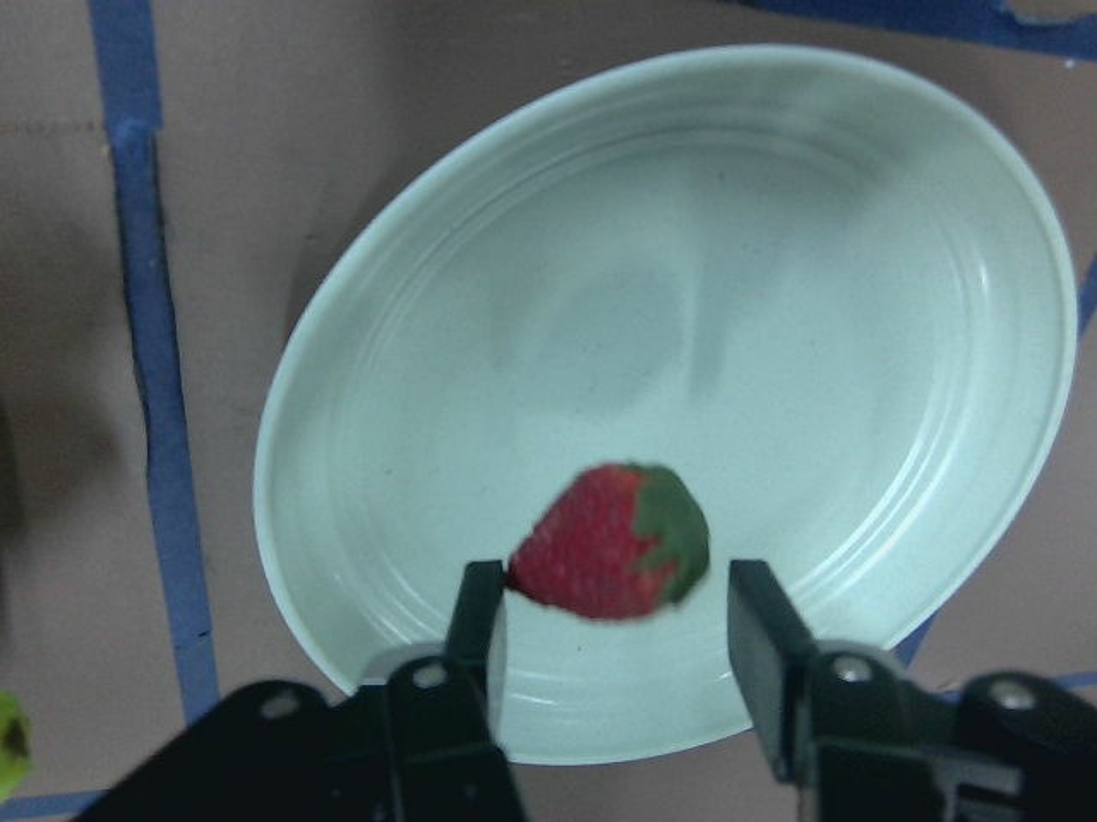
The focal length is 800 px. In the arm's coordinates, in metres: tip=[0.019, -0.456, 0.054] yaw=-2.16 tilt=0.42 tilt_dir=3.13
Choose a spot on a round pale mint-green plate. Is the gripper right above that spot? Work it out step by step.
Round pale mint-green plate: at (763, 269)
Spot straight below the gripper: (564, 462)
Error right in the picture ~ 0.048 m
Error up in the picture ~ 0.045 m
Picture right, in the arm's axes = (cos(yaw), sin(yaw)) = (cos(-2.16), sin(-2.16)) = (-0.556, -0.831)
Picture up, in the arm's axes = (-sin(yaw), cos(yaw)) = (0.831, -0.556)
Move = error right * picture right + error up * picture up = 0.048 * (-0.556, -0.831) + 0.045 * (0.831, -0.556) = (0.011, -0.065) m
Target = tip + move = (0.019, -0.456) + (0.011, -0.065) = (0.030, -0.521) m
Length of the move = sqrt(0.011**2 + (-0.065)**2) = 0.066 m
Lined up (within 0.02 m)? 0.066 >= 0.02, so no
